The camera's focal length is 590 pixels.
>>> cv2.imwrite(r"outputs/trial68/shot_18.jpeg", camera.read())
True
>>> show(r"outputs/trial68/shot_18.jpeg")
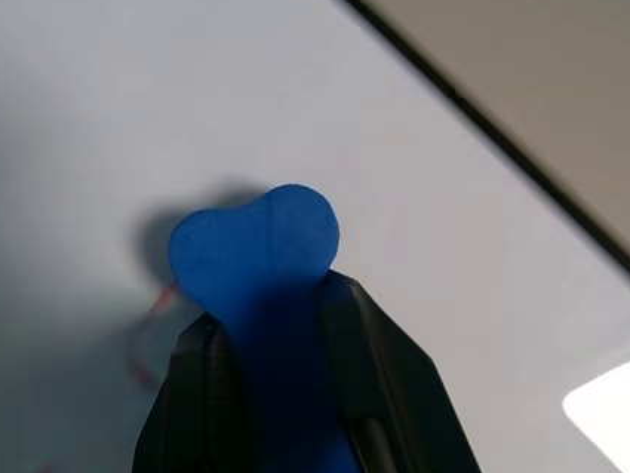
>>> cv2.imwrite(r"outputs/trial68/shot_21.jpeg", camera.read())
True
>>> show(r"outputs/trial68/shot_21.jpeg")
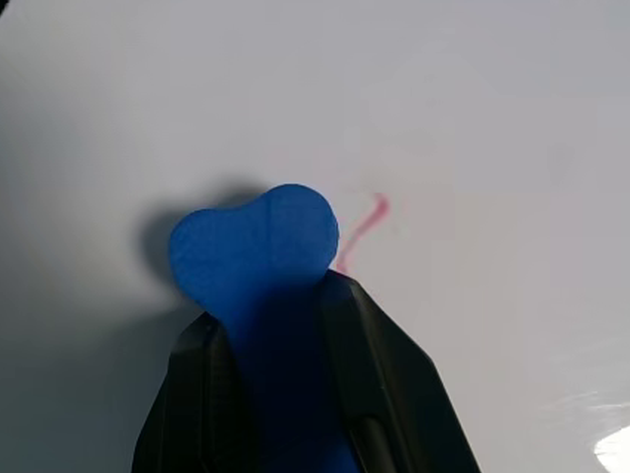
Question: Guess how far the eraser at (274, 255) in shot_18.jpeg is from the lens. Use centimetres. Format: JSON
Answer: {"estimate_cm": 12.9}

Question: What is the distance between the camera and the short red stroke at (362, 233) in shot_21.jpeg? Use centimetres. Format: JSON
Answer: {"estimate_cm": 16.7}

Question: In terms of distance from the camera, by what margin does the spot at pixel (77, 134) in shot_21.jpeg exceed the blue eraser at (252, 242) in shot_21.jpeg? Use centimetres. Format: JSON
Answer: {"estimate_cm": 4.4}

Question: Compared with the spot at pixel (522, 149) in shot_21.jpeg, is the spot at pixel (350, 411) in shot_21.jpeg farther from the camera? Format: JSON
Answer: {"estimate": false}

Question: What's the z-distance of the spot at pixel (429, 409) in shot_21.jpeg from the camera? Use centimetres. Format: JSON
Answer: {"estimate_cm": 9.0}

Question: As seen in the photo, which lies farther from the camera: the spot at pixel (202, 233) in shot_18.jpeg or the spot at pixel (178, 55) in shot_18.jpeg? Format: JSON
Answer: {"estimate": "spot at pixel (178, 55) in shot_18.jpeg"}

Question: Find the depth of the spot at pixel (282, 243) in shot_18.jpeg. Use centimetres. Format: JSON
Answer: {"estimate_cm": 12.9}

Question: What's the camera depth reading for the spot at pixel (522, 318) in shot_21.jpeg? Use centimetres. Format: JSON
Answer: {"estimate_cm": 16.7}

